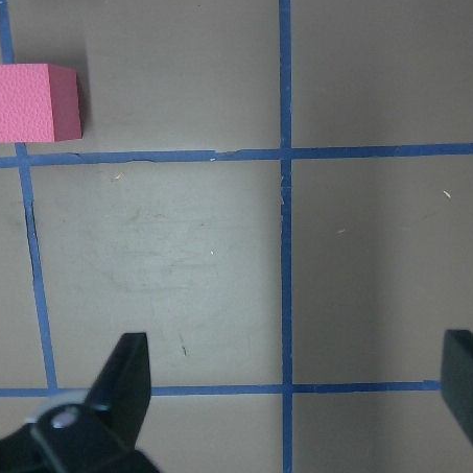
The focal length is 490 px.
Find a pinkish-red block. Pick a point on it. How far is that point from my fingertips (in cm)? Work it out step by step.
Where the fingertips would meet: pixel (295, 339), depth ≈ 15.9 cm
Pinkish-red block: pixel (25, 101), depth ≈ 37.3 cm
Forward = object depth − fingertip depth = 37.3 − 15.9 = 21.4 cm
Right of the fingertips ≈ -19.1 cm
Down from the fingertips ≈ -13.0 cm
Straight-line distance = √(forward² + right² + down²) = √(21.4² + (-19.1)² + (-13.0)²) = 31.5 cm
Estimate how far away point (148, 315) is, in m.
0.479
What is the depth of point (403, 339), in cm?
48.3
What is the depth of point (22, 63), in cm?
42.4
